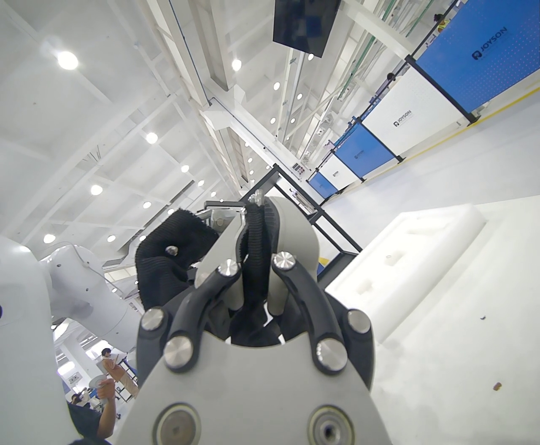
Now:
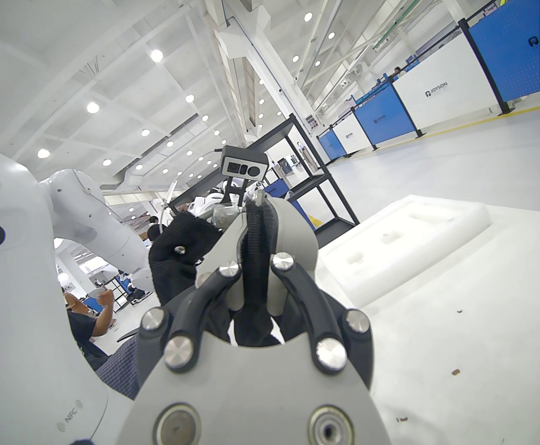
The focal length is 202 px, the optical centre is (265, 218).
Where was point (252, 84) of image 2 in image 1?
[239, 147]
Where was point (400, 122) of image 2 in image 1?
[379, 153]
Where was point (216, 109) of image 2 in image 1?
[210, 173]
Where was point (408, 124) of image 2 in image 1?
[387, 153]
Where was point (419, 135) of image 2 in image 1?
[400, 160]
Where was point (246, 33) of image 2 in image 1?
[227, 108]
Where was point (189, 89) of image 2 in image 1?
[183, 161]
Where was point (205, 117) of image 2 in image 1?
[201, 182]
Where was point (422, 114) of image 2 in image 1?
[397, 142]
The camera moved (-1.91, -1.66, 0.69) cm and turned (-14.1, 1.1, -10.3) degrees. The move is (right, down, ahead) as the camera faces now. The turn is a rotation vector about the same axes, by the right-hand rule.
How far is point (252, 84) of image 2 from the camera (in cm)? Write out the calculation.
Same point in image 1: (239, 147)
Lens distortion: small
Without the rotation = (239, 147) rotated by (14.1, -1.1, 10.3) degrees = (251, 80)
Shift in y = 80 − 84 = -4 px, too small to triangulate
Estimated depth ≈ 411.8 cm
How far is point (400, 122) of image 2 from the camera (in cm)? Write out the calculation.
Same point in image 1: (379, 153)
Lens distortion: too large to triangulate
Estimated depth ≈ 339.2 cm
